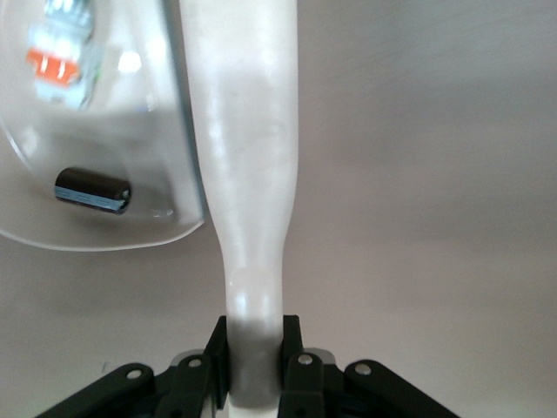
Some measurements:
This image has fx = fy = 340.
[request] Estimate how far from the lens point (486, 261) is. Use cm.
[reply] 30.5
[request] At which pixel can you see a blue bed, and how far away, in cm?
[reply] No blue bed in view
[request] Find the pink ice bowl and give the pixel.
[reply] Not in the image
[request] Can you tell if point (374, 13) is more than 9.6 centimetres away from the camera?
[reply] Yes
